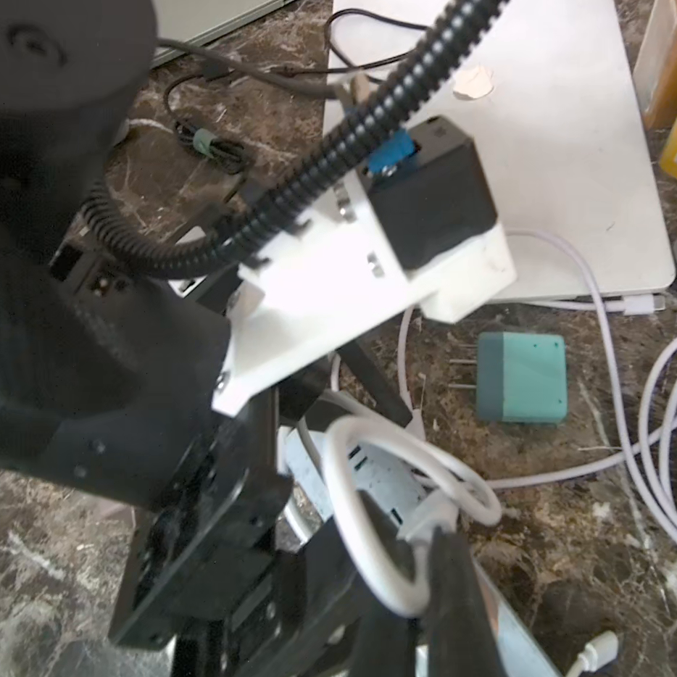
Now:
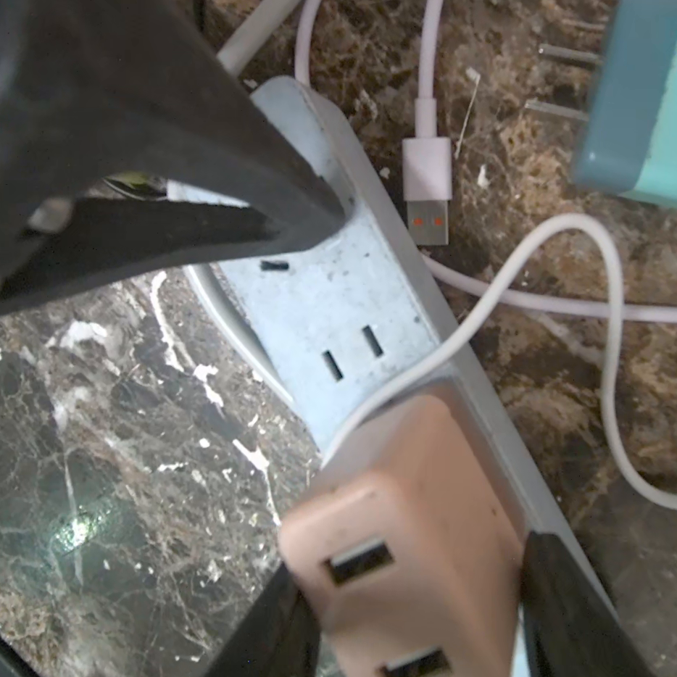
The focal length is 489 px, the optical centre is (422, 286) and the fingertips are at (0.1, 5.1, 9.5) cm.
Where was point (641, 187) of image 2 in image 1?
[506, 415]
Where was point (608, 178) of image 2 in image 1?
[490, 412]
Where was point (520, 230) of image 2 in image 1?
[459, 449]
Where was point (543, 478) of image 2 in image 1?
[501, 594]
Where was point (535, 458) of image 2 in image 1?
[496, 587]
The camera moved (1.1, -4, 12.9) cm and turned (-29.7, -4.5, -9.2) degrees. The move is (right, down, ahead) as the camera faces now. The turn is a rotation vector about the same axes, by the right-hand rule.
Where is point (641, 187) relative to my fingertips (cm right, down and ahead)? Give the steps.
In image 1: (506, 415)
Lens distortion: small
Without the rotation = (506, 415) rotated by (29.7, 4.5, 9.2) degrees = (545, 172)
Parallax in x = 545 - 641 = -96 px
Pixels from centre = 545 - 422 = 123 px
Depth = (focal length * move right - pixels from centre * move ahead) / parallax = (489 * 1.1 - 123 * 12.9) / (-96) = (537.9 - 1586.7) / (-96) = -1048.8 / (-96) = 10.9 cm
Right of the camera = (x - centre x) * depth / focal length = (641 - 422) * 10.9 / 489 = 4.9 cm
Down from the camera = (y - centre y) * depth / focal length = (187 - 286) * 10.9 / 489 = -2.2 cm
Offset = (right, down, depth) - fingertips = (4.9, -2.2, 10.9) - (0.1, 5.1, 9.5) = (4.8, -7.3, 1.4) cm
Between the fingers? no
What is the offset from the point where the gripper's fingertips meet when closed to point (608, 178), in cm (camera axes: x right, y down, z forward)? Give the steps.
In image 1: (490, 412)
Lens distortion: small
Without the rotation = (490, 412) rotated by (29.7, 4.5, 9.2) degrees = (530, 166)
Parallax in x = 530 - 608 = -78 px
Pixels from centre = 530 - 422 = 108 px
Depth = (focal length * move right - pixels from centre * move ahead) / parallax = (489 * 1.1 - 108 * 12.9) / (-78) = (537.9 - 1393.2) / (-78) = -855.3 / (-78) = 11.0 cm
Right of the camera ≈ 4.1 cm
Down from the camera ≈ -2.2 cm
Offset = (right, down, depth) - fingertips = (4.1, -2.2, 11.0) - (0.1, 5.1, 9.5) = (4.0, -7.3, 1.5) cm
Between the fingers? no
